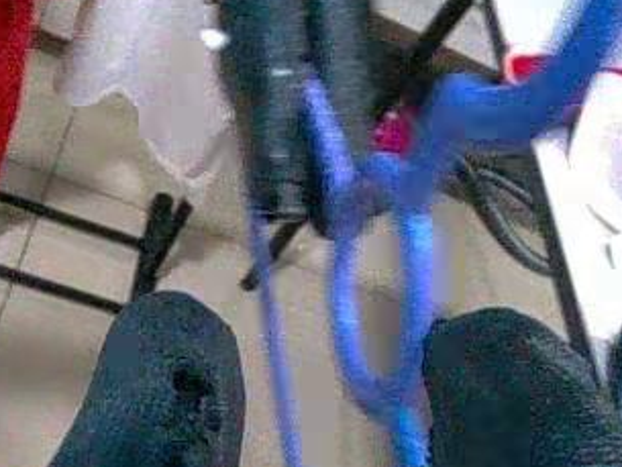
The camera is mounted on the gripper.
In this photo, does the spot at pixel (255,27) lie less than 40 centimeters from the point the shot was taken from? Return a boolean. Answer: True
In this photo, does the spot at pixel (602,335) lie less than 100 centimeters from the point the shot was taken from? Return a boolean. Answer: True
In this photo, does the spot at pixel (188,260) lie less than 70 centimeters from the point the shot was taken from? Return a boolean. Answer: False
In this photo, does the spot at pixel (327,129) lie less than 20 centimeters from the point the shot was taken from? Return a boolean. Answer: True
